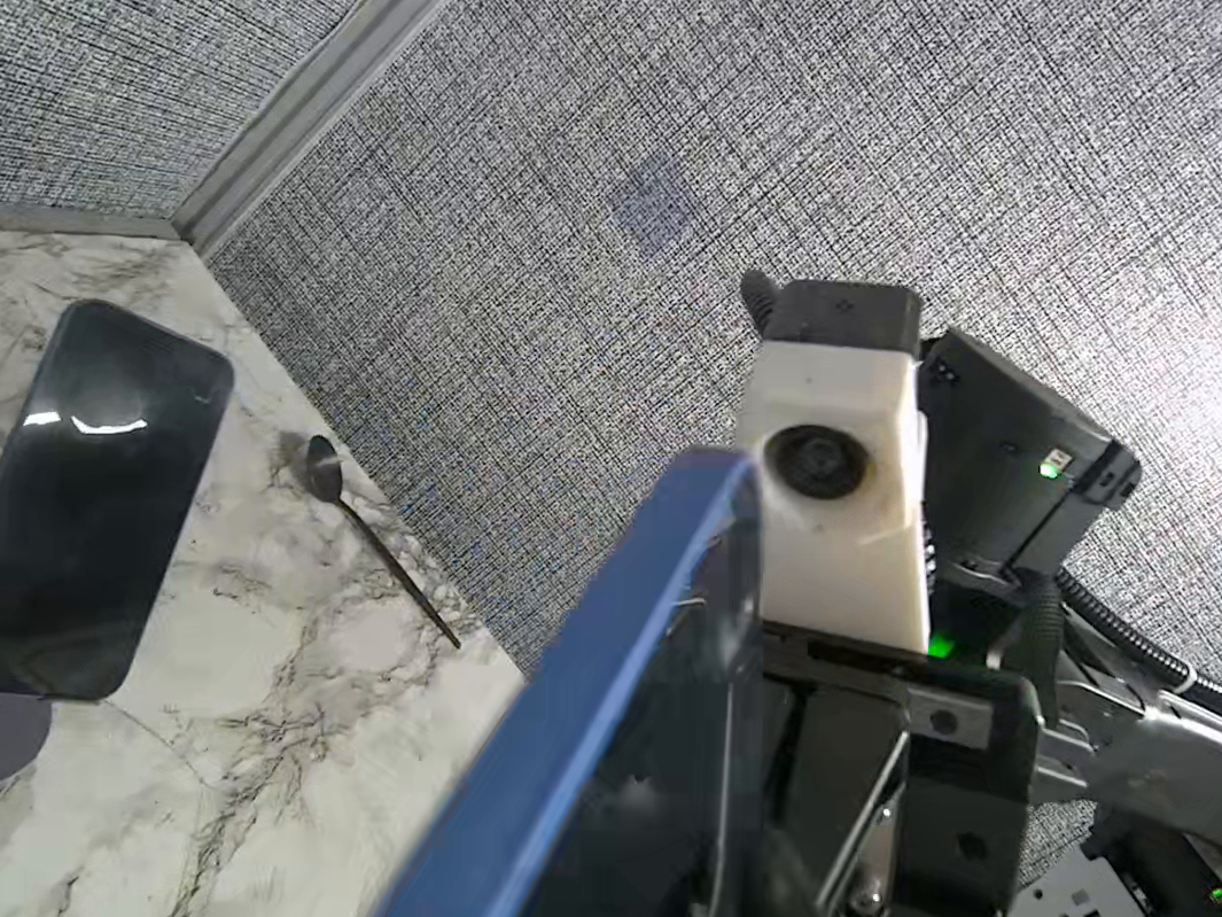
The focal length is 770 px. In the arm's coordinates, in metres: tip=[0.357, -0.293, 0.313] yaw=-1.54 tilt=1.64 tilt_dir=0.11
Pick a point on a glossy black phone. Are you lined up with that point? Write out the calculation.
Glossy black phone: at (109, 442)
Where the gripper would land, going straight down: below the picture
Error right in the picture ≈ -0.109 m
Error up in the picture ≈ 0.224 m
Picture right, in the arm's axes = (cos(yaw), sin(yaw)) = (cos(-1.54), sin(-1.54)) = (0.031, -1.000)
Picture up, in the arm's axes = (-sin(yaw), cos(yaw)) = (1.000, 0.031)
Move = error right · picture right + error up · picture up = -0.109 · (0.031, -1.000) + 0.224 · (1.000, 0.031) = (0.221, 0.116) m
Goal = tip + move = (0.357, -0.293) + (0.221, 0.116) = (0.578, -0.177) m
Length of the move = √(0.221² + 0.116²) = 0.250 m
Lined up (within 0.02 m)? 0.250 ≥ 0.02, so no
